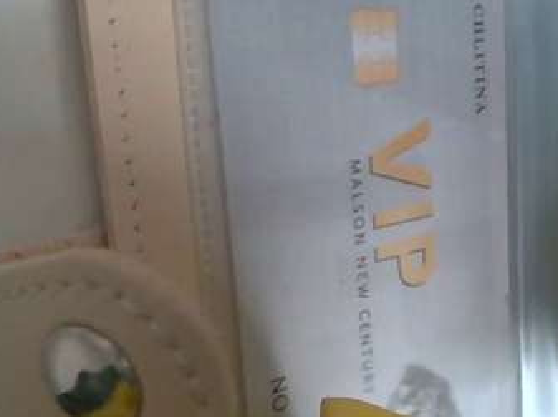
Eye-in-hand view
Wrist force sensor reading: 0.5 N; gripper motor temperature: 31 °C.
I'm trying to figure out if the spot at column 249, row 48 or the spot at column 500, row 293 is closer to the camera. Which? The spot at column 249, row 48
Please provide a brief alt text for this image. VIP card in a beige stitched holder
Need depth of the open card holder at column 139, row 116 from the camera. 8.7 centimetres
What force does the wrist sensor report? The wrist sensor reports a force of 0.5 N.
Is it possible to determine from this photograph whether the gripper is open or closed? No, it is unclear
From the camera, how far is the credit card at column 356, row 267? 10.1 centimetres
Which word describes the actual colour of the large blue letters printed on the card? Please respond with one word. Gold
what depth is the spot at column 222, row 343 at 9.3 centimetres
